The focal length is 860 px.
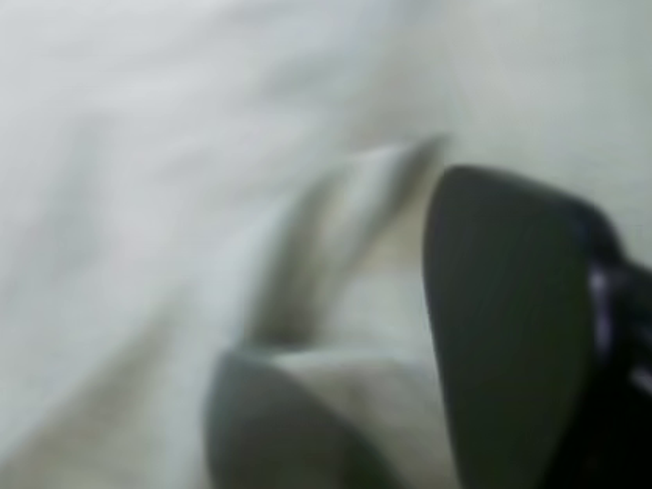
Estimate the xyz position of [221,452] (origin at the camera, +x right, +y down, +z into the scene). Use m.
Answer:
(-0.028, 0.055, 0.222)

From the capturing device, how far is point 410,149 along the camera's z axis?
22.9cm

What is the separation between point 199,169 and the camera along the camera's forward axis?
0.811ft

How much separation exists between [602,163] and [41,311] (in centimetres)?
15.7

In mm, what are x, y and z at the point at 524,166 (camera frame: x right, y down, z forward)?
(45, -18, 219)

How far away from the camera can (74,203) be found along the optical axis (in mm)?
258

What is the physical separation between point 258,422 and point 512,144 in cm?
9.2

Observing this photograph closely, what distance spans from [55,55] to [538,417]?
0.237m

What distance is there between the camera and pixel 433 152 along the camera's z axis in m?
0.227

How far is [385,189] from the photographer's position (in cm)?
22.8

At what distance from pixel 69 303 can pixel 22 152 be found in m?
0.057

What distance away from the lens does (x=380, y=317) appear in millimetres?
219

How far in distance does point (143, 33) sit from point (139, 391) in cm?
11.3

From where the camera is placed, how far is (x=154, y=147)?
25.4cm

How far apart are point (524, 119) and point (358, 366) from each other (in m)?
0.071

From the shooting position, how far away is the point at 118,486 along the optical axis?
0.747ft

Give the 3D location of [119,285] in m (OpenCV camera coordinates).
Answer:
(-0.061, 0.012, 0.245)

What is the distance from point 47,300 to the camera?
25.1 cm
